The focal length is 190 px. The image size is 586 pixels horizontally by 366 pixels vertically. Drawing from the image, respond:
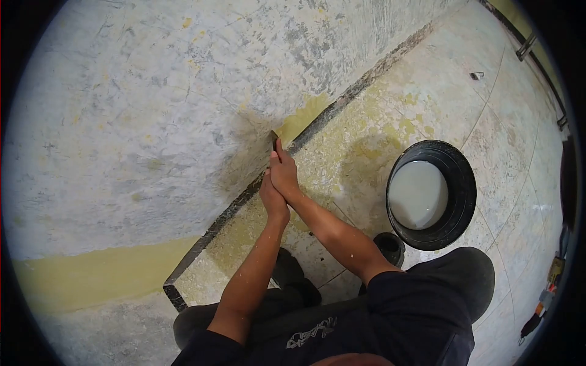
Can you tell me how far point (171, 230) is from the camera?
0.488m

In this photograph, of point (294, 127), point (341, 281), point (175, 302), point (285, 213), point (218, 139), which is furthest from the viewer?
point (175, 302)

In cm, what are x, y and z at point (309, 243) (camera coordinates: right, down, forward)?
(7.2, 20.7, 62.7)

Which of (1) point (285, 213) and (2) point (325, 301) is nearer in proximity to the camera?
(1) point (285, 213)

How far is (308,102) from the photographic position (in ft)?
1.461

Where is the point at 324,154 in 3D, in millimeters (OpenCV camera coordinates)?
(120, -100, 627)

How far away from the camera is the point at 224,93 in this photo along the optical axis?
26.8cm

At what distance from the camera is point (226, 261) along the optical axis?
0.755 meters

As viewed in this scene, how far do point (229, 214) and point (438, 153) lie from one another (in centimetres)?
71.5

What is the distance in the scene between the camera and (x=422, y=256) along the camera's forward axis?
482 millimetres

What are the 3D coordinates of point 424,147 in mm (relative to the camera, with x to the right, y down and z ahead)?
(301, -82, 332)

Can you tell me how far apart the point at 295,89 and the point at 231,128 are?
6.40 inches

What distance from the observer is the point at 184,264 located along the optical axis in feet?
2.613

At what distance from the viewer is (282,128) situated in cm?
47.4

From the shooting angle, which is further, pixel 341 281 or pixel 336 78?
pixel 341 281

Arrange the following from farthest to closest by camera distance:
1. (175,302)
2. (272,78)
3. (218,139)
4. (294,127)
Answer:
(175,302), (294,127), (218,139), (272,78)

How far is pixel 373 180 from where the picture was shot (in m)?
0.566

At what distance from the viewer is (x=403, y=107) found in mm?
532

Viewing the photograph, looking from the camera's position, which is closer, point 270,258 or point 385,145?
point 270,258

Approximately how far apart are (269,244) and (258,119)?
0.883 feet

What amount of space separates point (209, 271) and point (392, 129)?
1001 millimetres

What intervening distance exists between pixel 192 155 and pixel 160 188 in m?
0.105

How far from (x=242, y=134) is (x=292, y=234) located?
407 millimetres
